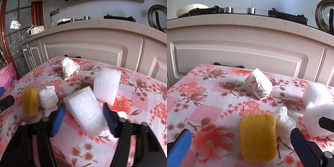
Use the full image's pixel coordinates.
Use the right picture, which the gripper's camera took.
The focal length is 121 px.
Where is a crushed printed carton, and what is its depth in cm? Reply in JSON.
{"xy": [258, 86], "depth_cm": 28.1}
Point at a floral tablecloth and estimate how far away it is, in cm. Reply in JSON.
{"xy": [202, 104], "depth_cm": 26.2}
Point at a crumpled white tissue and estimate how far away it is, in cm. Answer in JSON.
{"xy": [283, 124], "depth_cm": 17.2}
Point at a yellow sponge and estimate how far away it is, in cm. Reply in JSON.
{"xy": [257, 137], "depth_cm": 15.2}
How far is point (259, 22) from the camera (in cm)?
34.1
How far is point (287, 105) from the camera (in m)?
0.28
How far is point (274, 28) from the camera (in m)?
0.34
